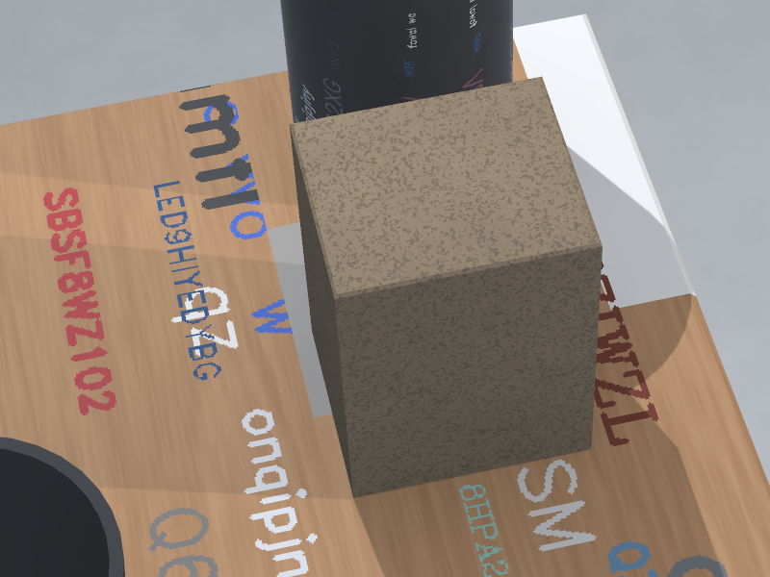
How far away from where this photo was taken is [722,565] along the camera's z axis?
605 mm

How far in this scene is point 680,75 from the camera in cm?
169.4

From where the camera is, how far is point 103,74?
5.634 feet

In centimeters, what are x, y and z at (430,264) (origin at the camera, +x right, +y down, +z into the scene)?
(1.1, -0.6, 55.6)

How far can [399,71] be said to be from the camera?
0.633 metres

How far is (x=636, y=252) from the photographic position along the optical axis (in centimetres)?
67.0

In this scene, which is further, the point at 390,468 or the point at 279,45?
the point at 279,45

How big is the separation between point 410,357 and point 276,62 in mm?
1160

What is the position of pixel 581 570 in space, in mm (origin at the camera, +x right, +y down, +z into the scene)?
(52, 74, 606)

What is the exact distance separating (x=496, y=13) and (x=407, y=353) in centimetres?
11.3

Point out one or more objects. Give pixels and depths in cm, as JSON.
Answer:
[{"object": "box", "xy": [449, 284], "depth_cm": 55.7}]

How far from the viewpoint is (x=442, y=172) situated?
0.574 meters

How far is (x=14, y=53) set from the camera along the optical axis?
1.734 meters

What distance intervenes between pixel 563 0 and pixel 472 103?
1176 millimetres

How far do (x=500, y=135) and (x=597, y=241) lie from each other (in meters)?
0.042

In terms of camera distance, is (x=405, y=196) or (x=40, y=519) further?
(x=405, y=196)

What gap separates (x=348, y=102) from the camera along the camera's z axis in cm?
64.7

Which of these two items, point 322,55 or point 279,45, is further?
point 279,45
